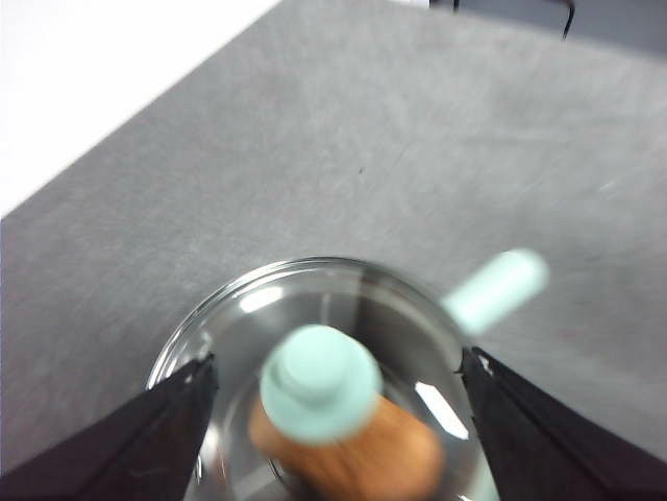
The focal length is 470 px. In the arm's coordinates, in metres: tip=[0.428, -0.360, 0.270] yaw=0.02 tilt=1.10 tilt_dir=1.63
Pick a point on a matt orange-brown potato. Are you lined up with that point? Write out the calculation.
Matt orange-brown potato: at (361, 453)
Where the gripper would land, going straight down: (365, 490)
Offset right in the image ≈ -0.001 m
Offset up in the image ≈ 0.014 m
Image right, in the arm's axes = (cos(yaw), sin(yaw)) = (cos(0.02), sin(0.02)) = (1.000, 0.020)
Image up, in the arm's axes = (-sin(yaw), cos(yaw)) = (-0.020, 1.000)
Move = offset right × image right + offset up × image up = -0.001 × (1.000, 0.020) + 0.014 × (-0.020, 1.000) = (-0.001, 0.014) m
Goal = tip + move = (0.428, -0.360) + (-0.001, 0.014) = (0.427, -0.346) m
Distance to move = √((-0.001)² + 0.014²) = 0.014 m
Lined up (within 0.02 m)? 0.014 < 0.02, so yes
